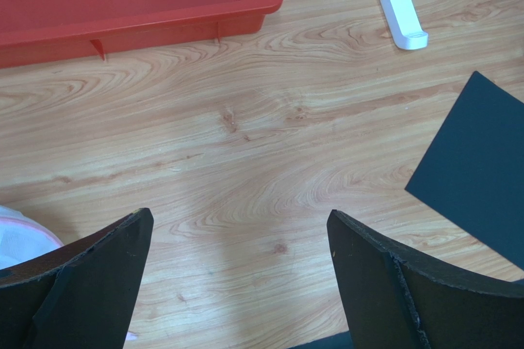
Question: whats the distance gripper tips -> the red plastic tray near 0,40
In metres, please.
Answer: 0.332 metres.

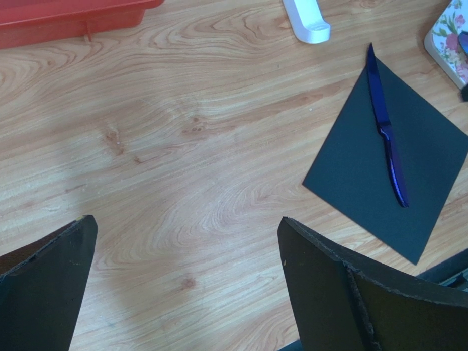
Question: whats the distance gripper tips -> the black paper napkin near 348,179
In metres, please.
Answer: 0.324 metres.

